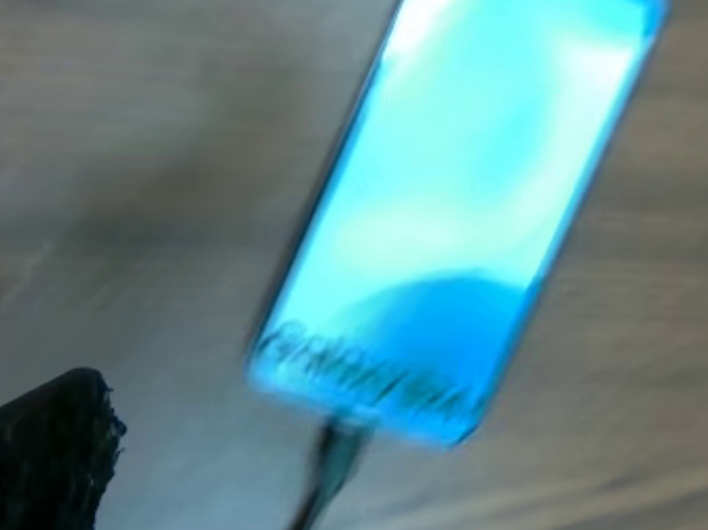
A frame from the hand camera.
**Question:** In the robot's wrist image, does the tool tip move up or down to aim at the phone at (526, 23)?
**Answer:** Up

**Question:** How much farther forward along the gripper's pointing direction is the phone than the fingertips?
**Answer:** Roughly 12.8 cm

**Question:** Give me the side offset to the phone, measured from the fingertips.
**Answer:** Right 2.6 cm

